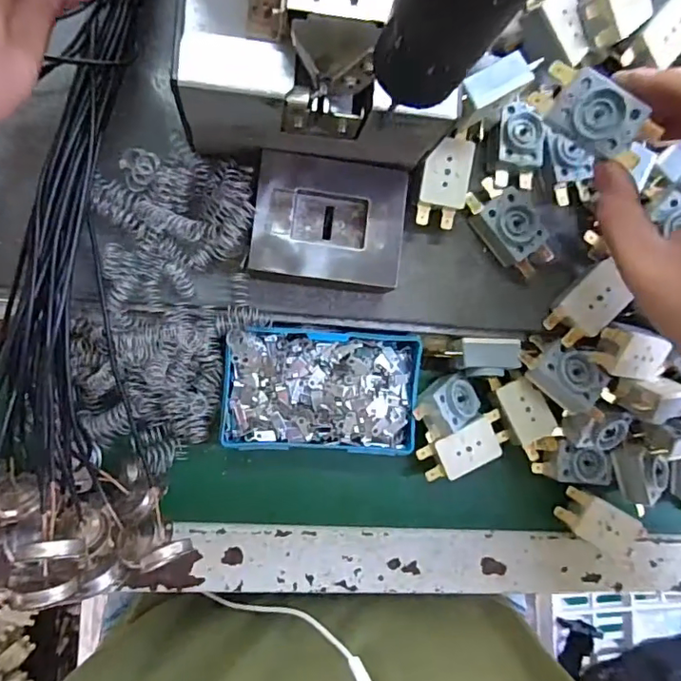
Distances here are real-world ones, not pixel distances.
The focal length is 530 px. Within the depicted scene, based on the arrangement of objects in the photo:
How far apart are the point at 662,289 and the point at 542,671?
271 millimetres

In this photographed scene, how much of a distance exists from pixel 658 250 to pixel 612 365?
9.3 cm

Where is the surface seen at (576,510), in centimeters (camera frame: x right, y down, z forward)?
(15.0, 10.7, 34.7)

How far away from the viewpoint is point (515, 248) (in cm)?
30.5

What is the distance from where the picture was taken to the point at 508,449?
0.347 metres

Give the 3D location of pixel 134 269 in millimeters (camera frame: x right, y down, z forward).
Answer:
(-109, -38, 274)

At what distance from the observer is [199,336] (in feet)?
0.954

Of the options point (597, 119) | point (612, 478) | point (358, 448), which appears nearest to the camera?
point (597, 119)

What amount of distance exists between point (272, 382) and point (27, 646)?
72.0 centimetres

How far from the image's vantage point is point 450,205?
0.975ft

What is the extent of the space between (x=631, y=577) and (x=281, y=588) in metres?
0.231

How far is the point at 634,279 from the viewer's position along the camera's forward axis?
24.3 cm

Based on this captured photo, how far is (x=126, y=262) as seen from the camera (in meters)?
0.272

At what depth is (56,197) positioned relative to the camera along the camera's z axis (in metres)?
0.254

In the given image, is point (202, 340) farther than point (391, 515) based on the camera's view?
No

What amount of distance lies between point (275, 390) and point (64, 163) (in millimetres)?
163

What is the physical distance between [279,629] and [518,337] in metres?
0.223

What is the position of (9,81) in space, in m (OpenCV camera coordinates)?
(-0.120, -0.093, 0.182)

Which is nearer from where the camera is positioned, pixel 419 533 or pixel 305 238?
pixel 305 238

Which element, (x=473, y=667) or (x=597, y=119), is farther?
(x=473, y=667)

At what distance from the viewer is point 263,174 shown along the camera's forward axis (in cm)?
27.6

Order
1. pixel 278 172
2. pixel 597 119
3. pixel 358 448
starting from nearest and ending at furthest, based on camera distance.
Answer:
pixel 597 119
pixel 278 172
pixel 358 448

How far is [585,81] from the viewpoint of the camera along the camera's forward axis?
24.1cm
